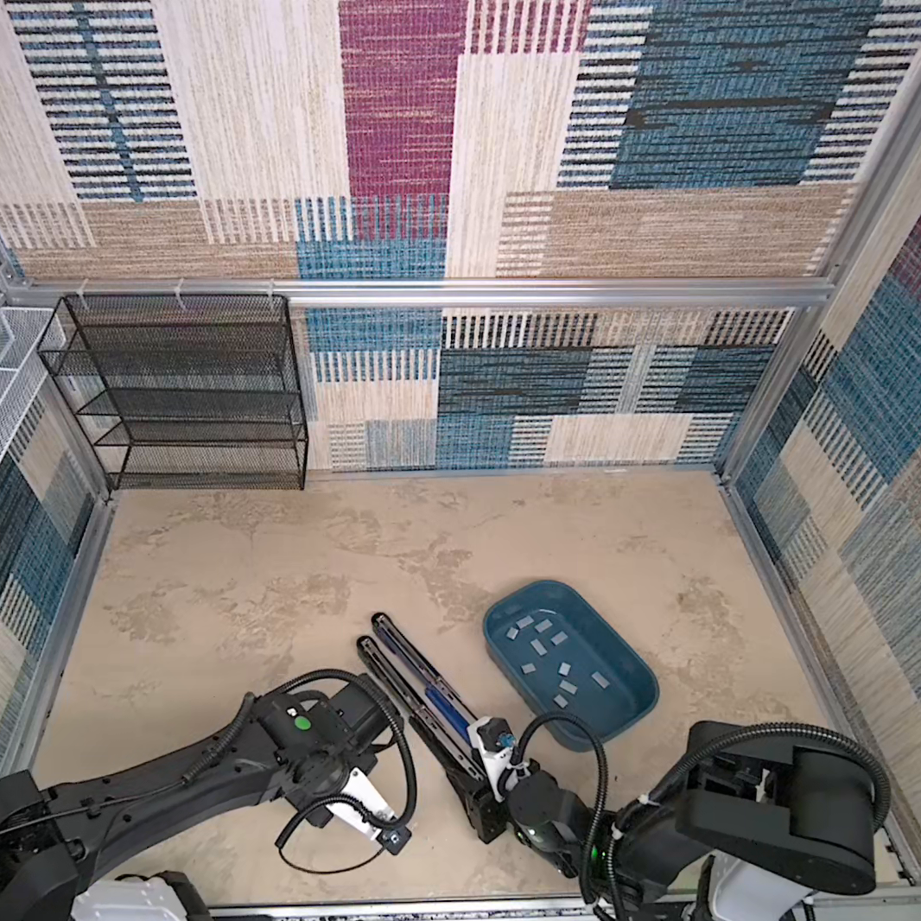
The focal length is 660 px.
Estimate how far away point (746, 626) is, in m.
1.02
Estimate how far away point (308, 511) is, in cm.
118.7
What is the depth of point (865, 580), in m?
0.93
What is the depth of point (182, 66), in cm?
75.0
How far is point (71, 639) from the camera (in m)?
1.03
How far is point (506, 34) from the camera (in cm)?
73.2
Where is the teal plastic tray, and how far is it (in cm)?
(562, 652), 99.3 cm
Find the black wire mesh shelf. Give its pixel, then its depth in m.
(173, 391), 1.123 m
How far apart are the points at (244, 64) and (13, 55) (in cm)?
25.9
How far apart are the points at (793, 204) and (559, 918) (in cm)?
98.2
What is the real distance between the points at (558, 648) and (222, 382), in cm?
70.4
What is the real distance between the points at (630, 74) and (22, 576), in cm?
106.8
